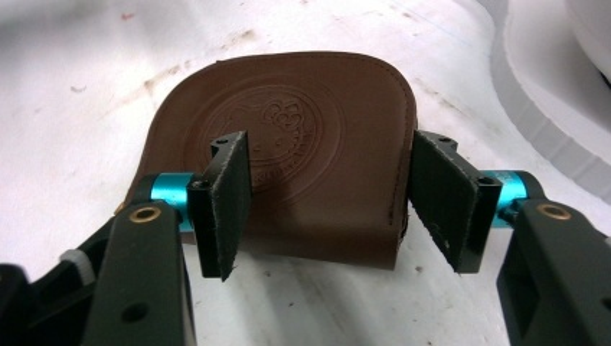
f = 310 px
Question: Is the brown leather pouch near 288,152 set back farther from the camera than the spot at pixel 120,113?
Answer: nope

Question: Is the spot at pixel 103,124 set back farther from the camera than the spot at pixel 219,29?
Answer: nope

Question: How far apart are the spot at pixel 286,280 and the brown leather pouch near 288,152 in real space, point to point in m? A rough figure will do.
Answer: 0.05

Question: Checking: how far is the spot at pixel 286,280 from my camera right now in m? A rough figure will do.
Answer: 0.11

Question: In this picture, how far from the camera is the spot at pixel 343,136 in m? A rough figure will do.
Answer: 0.10

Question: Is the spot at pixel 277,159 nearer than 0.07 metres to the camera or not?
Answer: nope

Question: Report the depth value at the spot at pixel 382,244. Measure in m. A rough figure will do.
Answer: 0.10

